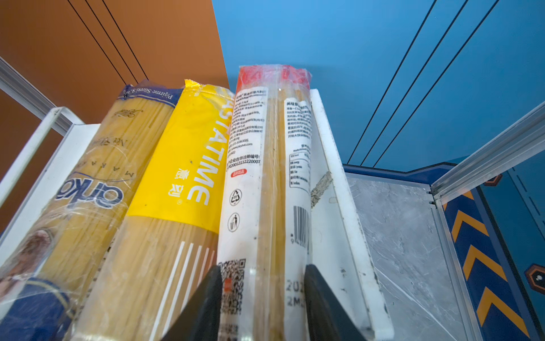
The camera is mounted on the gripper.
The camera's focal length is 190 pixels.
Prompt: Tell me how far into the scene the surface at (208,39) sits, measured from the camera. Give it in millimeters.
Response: 360

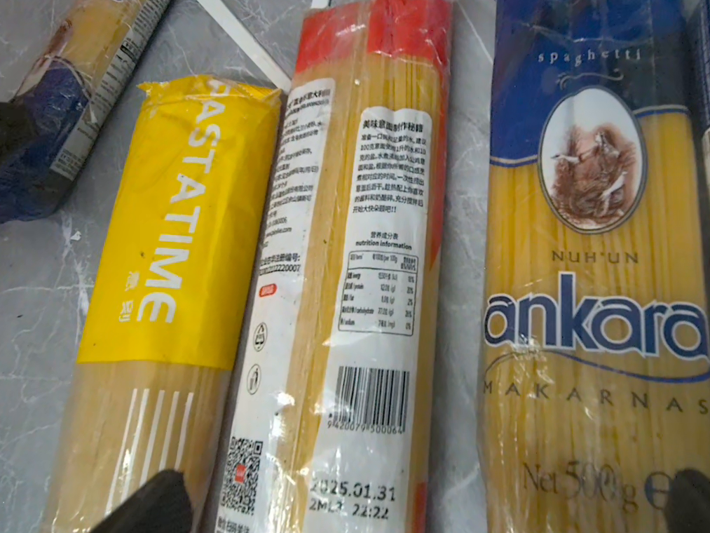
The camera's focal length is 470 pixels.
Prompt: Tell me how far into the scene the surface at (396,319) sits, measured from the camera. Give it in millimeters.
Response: 182

